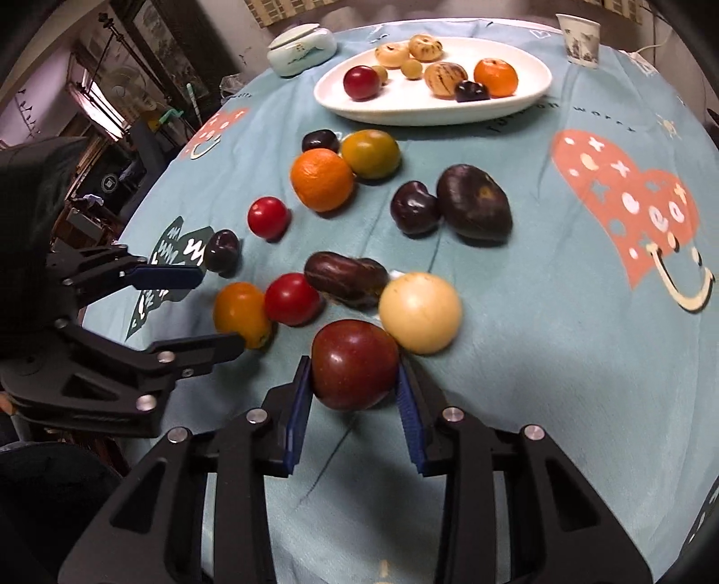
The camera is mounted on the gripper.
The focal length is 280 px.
**Question:** Quick one: depth of the spot at (269, 444)? A rough figure will do.
**Answer:** ~0.07 metres

**Question:** Give me the depth of the spot at (242, 402). A rough figure will do.
**Answer:** ~0.15 metres

**Question:** Estimate the distance from the camera to the spot at (189, 275). A rough figure will do.
**Answer:** ~0.17 metres

